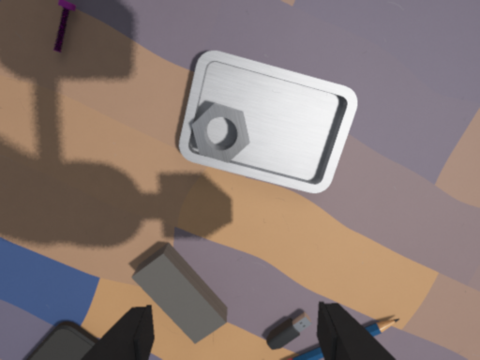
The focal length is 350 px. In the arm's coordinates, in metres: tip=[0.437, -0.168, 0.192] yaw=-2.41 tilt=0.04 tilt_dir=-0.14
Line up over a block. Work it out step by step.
Block: pixel (181, 293)
Where the gripper would land: (238, 219)
Offset right in the picture ≈ -0.040 m
Offset up in the picture ≈ -0.047 m
Picture right, in the arm's axes = (cos(yaw), sin(yaw)) = (cos(-2.41), sin(-2.41)) = (-0.744, -0.668)
Picture up, in the arm's axes = (-sin(yaw), cos(yaw)) = (0.668, -0.744)
Move = offset right × picture right + offset up × picture up = -0.040 × (-0.744, -0.668) + (-0.047) × (0.668, -0.744) = (-0.002, 0.062) m
Target = tip + move = (0.437, -0.168) + (-0.002, 0.062) = (0.435, -0.106) m
Length of the move = √((-0.002)² + 0.062²) = 0.062 m
Lined up before moving (within 0.02 m)? 0.062 ≥ 0.02, so no
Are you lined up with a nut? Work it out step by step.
Nut: pixel (216, 149)
Where the gripper would land: (238, 219)
Offset right in the picture ≈ -0.013 m
Offset up in the picture ≈ 0.053 m
Picture right, in the arm's axes = (cos(yaw), sin(yaw)) = (cos(-2.41), sin(-2.41)) = (-0.744, -0.668)
Picture up, in the arm's axes = (-sin(yaw), cos(yaw)) = (0.668, -0.744)
Move = offset right × picture right + offset up × picture up = -0.013 × (-0.744, -0.668) + 0.053 × (0.668, -0.744) = (0.045, -0.031) m
Target = tip + move = (0.437, -0.168) + (0.045, -0.031) = (0.482, -0.199) m
Length of the move = √(0.045² + (-0.031)²) = 0.055 m
Lined up (within 0.02 m)? 0.055 ≥ 0.02, so no
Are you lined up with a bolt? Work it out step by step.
Bolt: pixel (63, 23)
Where the gripper would land: (238, 219)
Offset right in the picture ≈ -0.103 m
Offset up in the picture ≈ 0.129 m
Picture right, in the arm's axes = (cos(yaw), sin(yaw)) = (cos(-2.41), sin(-2.41)) = (-0.744, -0.668)
Picture up, in the arm's axes = (-sin(yaw), cos(yaw)) = (0.668, -0.744)
Move = offset right × picture right + offset up × picture up = -0.103 × (-0.744, -0.668) + 0.129 × (0.668, -0.744) = (0.163, -0.027) m
Target = tip + move = (0.437, -0.168) + (0.163, -0.027) = (0.600, -0.195) m
Length of the move = √(0.163² + (-0.027)²) = 0.165 m
Lined up (within 0.02 m)? 0.165 ≥ 0.02, so no
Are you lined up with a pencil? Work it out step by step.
Pencil: pixel (372, 328)
Where the gripper would land: (238, 219)
Offset right in the picture ≈ 0.100 m
Offset up in the picture ≈ -0.086 m
Picture right, in the arm's axes = (cos(yaw), sin(yaw)) = (cos(-2.41), sin(-2.41)) = (-0.744, -0.668)
Picture up, in the arm's axes = (-sin(yaw), cos(yaw)) = (0.668, -0.744)
Move = offset right × picture right + offset up × picture up = 0.100 × (-0.744, -0.668) + (-0.086) × (0.668, -0.744) = (-0.132, -0.003) m
Target = tip + move = (0.437, -0.168) + (-0.132, -0.003) = (0.305, -0.171) m
Length of the move = √((-0.132)² + (-0.003)²) = 0.132 m
Lined up (within 0.02 m)? 0.132 ≥ 0.02, so no
